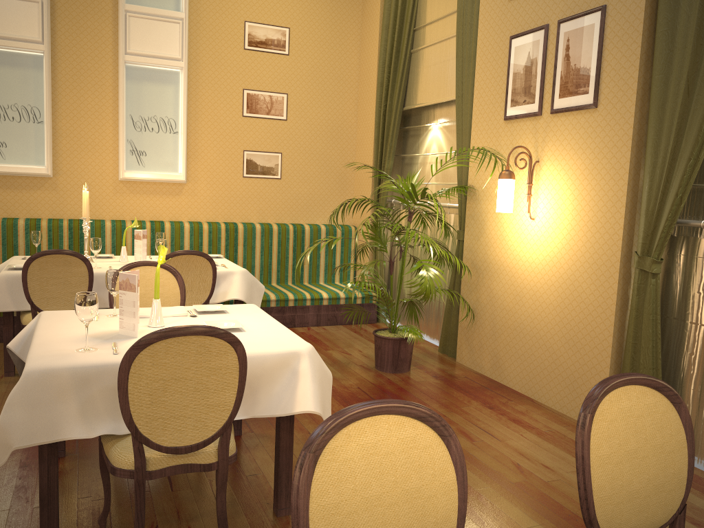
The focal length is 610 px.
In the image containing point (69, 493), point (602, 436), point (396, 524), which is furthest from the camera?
point (69, 493)

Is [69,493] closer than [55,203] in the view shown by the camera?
Yes

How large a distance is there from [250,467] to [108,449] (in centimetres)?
100

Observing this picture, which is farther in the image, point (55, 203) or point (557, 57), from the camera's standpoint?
point (55, 203)

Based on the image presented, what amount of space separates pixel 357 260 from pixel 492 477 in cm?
425

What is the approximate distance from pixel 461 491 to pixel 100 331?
191cm

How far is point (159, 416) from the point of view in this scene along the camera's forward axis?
2106mm

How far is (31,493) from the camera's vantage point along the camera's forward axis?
276 centimetres

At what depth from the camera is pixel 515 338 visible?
455 cm

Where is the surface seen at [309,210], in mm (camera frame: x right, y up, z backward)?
(-497, 616, -7050)

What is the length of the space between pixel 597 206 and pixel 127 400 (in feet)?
9.88

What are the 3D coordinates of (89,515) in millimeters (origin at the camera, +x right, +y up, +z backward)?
(-1118, -1074, -2600)

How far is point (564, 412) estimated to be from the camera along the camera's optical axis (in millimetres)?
4094

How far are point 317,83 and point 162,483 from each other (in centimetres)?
507

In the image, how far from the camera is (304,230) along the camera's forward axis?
271 inches

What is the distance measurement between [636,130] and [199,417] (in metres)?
2.94

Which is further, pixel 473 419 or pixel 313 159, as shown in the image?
pixel 313 159

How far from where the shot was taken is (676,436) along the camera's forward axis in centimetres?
172

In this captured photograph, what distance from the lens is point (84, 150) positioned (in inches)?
237

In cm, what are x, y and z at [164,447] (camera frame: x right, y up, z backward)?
(-65, -64, -212)

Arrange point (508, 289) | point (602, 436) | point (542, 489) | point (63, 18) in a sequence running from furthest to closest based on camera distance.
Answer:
point (63, 18), point (508, 289), point (542, 489), point (602, 436)

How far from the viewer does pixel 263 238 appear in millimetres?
6687

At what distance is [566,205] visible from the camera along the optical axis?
4061 millimetres
